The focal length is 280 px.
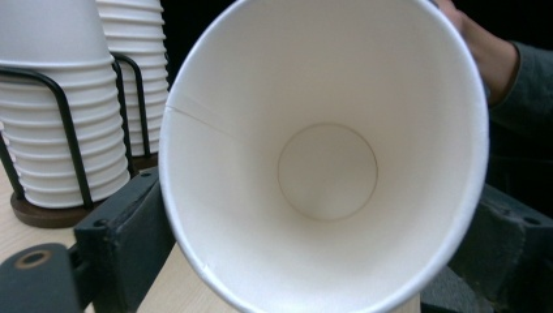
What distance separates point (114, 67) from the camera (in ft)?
0.821

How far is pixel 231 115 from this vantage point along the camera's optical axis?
0.093 meters

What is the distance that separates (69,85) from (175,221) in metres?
0.198

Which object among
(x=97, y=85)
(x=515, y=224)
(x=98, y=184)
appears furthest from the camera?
(x=98, y=184)

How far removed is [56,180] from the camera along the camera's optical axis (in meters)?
0.232

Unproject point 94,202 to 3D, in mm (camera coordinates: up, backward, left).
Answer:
(-41, -252, 163)

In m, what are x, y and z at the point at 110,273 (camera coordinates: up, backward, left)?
(-0.027, -0.064, 0.038)

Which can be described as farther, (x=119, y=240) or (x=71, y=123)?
(x=71, y=123)

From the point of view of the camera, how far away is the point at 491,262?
6.6 centimetres

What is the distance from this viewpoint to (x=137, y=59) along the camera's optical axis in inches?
11.43

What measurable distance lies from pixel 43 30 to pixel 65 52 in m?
0.017

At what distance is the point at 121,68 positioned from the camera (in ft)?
0.926

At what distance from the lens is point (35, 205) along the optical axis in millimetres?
244

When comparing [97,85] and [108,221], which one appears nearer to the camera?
[108,221]

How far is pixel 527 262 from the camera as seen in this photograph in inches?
2.43

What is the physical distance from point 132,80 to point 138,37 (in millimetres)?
44

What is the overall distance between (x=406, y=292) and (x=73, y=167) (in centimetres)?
25.9

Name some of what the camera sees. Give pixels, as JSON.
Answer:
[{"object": "held cup", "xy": [322, 162]}]
